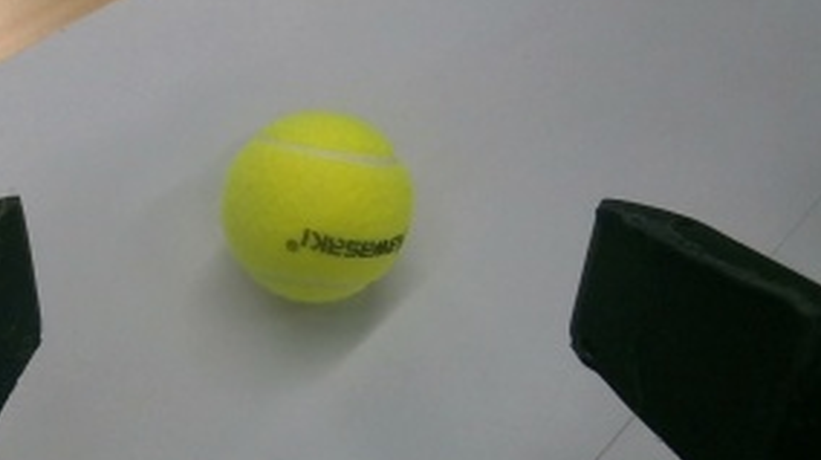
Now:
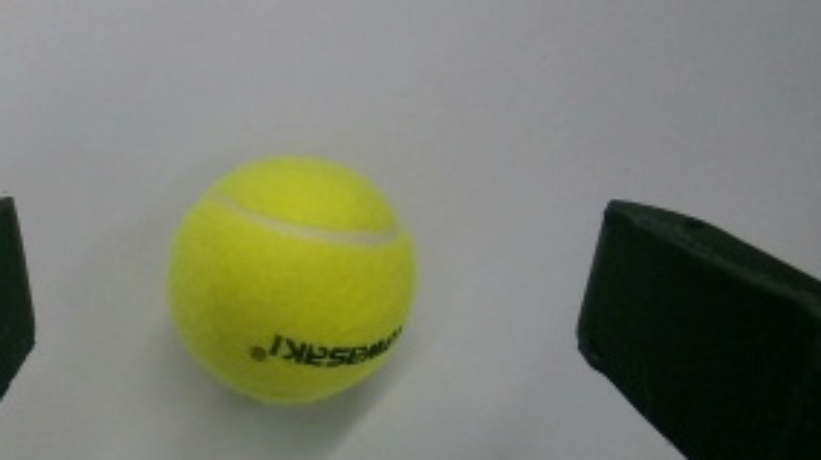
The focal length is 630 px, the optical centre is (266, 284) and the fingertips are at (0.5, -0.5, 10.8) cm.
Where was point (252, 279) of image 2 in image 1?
[287, 187]
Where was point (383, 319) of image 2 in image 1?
[387, 221]
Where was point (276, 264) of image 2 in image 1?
[304, 175]
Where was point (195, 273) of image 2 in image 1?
[244, 189]
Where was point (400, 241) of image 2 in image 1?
[398, 168]
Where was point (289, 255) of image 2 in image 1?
[314, 168]
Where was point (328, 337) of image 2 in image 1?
[344, 230]
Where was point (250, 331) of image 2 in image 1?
[286, 227]
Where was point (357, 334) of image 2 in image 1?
[366, 230]
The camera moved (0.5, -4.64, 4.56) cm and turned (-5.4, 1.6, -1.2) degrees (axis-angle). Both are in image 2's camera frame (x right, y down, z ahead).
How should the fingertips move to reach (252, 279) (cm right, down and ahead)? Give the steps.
Match in image 1: (287, 187)
Lens distortion: small
With the camera's turn undone = (287, 187) rotated by (5.4, -1.6, 1.2) degrees = (272, 126)
Shift in y = 126 - 279 = -153 px
Pixels from centre = 126 - 284 = -158 px
Depth = (focal length * move down - pixels from centre * move ahead) / shift = (630 * (-4.64) - (-158) * 4.56) / (-153) = (-2923.2 - (-720.48)) / (-153) = -2202.72 / (-153) = 14.4 cm
Right of the camera = (x - centre x) * depth / focal length = (252 - 266) * 14.4 / 630 = -0.3 cm
Down from the camera = (y - centre y) * depth / focal length = (279 - 284) * 14.4 / 630 = -0.1 cm
Offset = (right, down, depth) - fingertips = (-0.3, -0.1, 14.4) - (0.5, -0.5, 10.8) = (-0.8, 0.4, 3.6) cm
Between the fingers? no
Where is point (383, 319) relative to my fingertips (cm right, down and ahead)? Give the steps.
Match in image 1: (387, 221)
Lens distortion: small
With the camera's turn undone = (387, 221) rotated by (5.4, -1.6, 1.2) degrees = (372, 163)
Shift in y = 163 - 319 = -156 px
Pixels from centre = 163 - 284 = -121 px
Depth = (focal length * move down - pixels from centre * move ahead) / shift = (630 * (-4.64) - (-121) * 4.56) / (-156) = (-2923.2 - (-551.76)) / (-156) = -2371.44 / (-156) = 15.2 cm
Right of the camera = (x - centre x) * depth / focal length = (383 - 266) * 15.2 / 630 = 2.8 cm
Down from the camera = (y - centre y) * depth / focal length = (319 - 284) * 15.2 / 630 = 0.8 cm
Offset = (right, down, depth) - fingertips = (2.8, 0.8, 15.2) - (0.5, -0.5, 10.8) = (2.3, 1.3, 4.4) cm
Between the fingers? no
